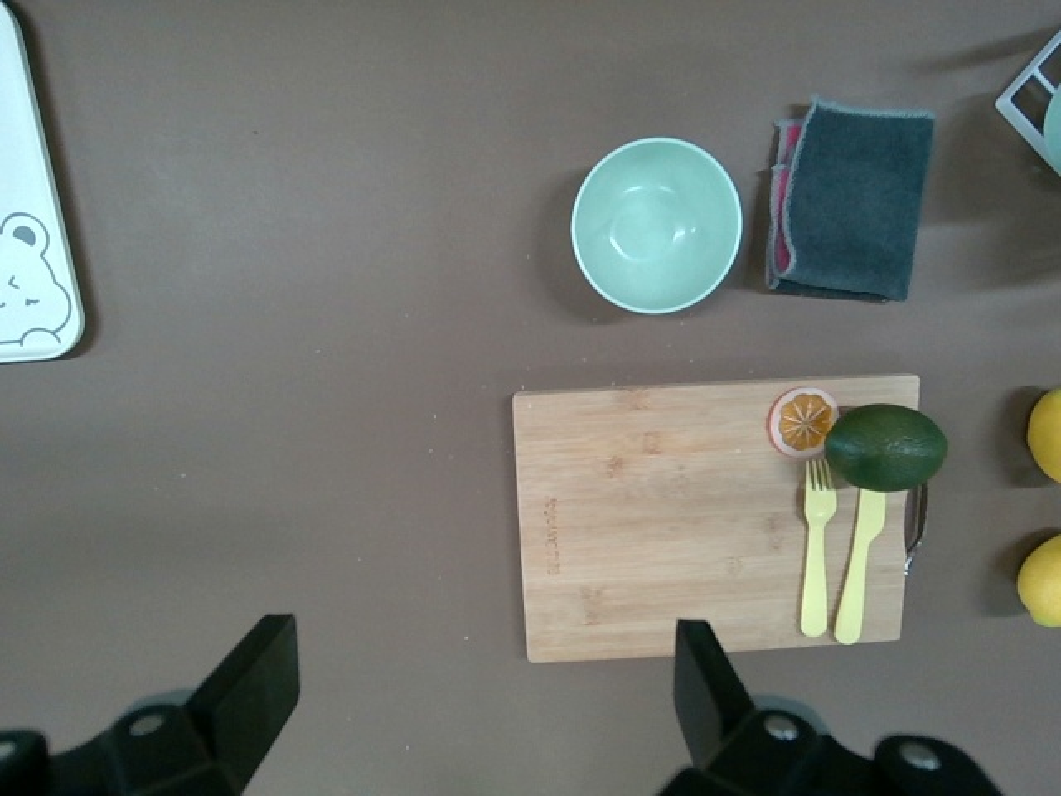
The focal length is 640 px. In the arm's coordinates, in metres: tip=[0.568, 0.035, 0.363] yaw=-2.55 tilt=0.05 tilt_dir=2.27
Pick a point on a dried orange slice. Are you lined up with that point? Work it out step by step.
Dried orange slice: pixel (804, 413)
Going straight down, the gripper lands at: (514, 400)
Error right in the image ≈ 0.231 m
Error up in the image ≈ -0.014 m
Image right, in the arm's axes = (cos(yaw), sin(yaw)) = (cos(-2.55), sin(-2.55)) = (-0.830, -0.558)
Image up, in the arm's axes = (-sin(yaw), cos(yaw)) = (0.558, -0.830)
Move = error right · image right + error up · image up = 0.231 · (-0.830, -0.558) + (-0.014) · (0.558, -0.830) = (-0.200, -0.117) m
Goal = tip + move = (0.568, 0.035) + (-0.200, -0.117) = (0.368, -0.082) m
Length of the move = √((-0.200)² + (-0.117)²) = 0.232 m
Lined up (within 0.02 m)? 0.232 ≥ 0.02, so no
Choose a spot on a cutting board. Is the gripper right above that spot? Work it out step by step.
Cutting board: pixel (660, 501)
Going straight down, the gripper lands at: (514, 400)
Error right in the image ≈ 0.119 m
Error up in the image ≈ -0.087 m
Image right, in the arm's axes = (cos(yaw), sin(yaw)) = (cos(-2.55), sin(-2.55)) = (-0.830, -0.558)
Image up, in the arm's axes = (-sin(yaw), cos(yaw)) = (0.558, -0.830)
Move = error right · image right + error up · image up = 0.119 · (-0.830, -0.558) + (-0.087) · (0.558, -0.830) = (-0.147, 0.006) m
Goal = tip + move = (0.568, 0.035) + (-0.147, 0.006) = (0.421, 0.041) m
Length of the move = √((-0.147)² + 0.006²) = 0.147 m
Lined up (within 0.02 m)? 0.147 ≥ 0.02, so no
